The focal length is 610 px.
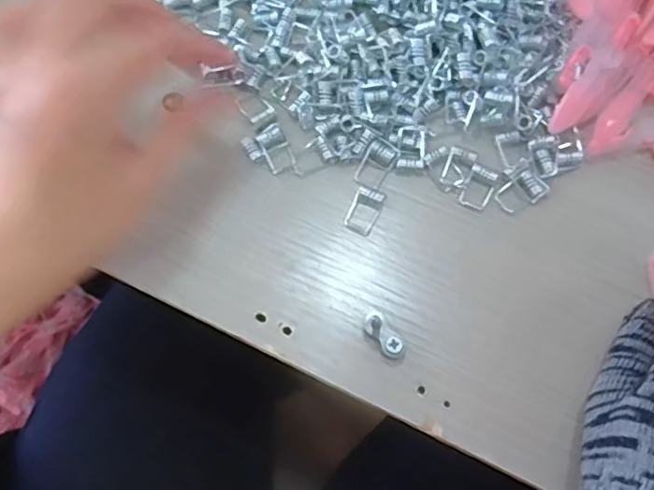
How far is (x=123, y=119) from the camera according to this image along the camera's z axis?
243 millimetres

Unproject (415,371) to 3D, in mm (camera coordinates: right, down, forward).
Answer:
(42, 60, 285)

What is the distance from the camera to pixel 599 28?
0.306 m

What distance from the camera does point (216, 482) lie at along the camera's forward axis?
521 millimetres

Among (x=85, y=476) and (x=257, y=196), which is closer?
(x=257, y=196)

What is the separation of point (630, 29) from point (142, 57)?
9.46 inches

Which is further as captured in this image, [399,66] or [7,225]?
[399,66]

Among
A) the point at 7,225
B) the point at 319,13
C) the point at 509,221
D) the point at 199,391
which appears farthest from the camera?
the point at 199,391

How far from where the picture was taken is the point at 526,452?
272mm

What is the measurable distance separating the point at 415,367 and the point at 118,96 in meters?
0.174

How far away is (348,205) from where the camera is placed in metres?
0.311

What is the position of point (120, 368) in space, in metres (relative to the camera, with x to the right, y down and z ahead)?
(-0.165, 0.099, 0.496)

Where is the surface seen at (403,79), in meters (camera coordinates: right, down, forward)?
(0.041, -0.088, 0.321)

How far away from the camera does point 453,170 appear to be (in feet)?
1.020

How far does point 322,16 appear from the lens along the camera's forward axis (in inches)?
13.12

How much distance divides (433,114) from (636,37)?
112mm

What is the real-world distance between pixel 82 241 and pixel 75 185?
0.024 meters

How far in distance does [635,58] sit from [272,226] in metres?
0.206

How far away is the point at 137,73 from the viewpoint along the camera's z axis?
24.1 cm

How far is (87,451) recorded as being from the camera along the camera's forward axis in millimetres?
463

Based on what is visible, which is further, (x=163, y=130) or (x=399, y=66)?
(x=399, y=66)

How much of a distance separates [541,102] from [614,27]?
0.051m

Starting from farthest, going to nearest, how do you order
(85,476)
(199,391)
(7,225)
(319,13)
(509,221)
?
(199,391), (85,476), (319,13), (509,221), (7,225)
